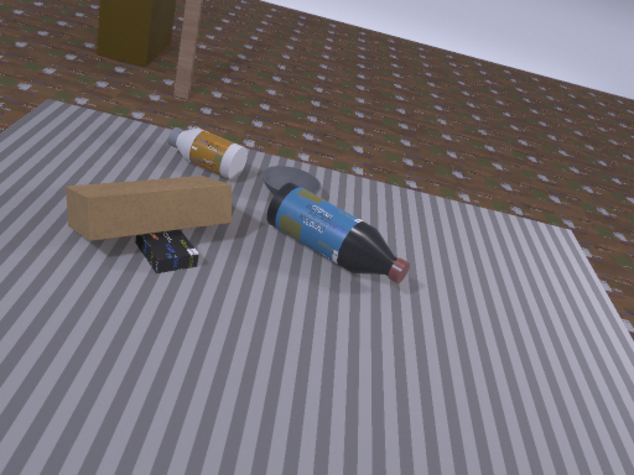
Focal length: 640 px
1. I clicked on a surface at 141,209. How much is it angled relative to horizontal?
around 69 deg
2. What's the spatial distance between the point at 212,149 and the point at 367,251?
around 30.1 cm
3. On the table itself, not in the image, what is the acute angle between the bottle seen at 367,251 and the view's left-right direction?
around 35 deg
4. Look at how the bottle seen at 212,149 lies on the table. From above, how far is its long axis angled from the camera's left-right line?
around 24 deg
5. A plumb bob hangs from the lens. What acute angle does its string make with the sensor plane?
around 30 deg
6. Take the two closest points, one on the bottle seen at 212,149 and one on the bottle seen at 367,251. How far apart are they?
around 11.5 cm
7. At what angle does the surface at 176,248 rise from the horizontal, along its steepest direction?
around 0 deg
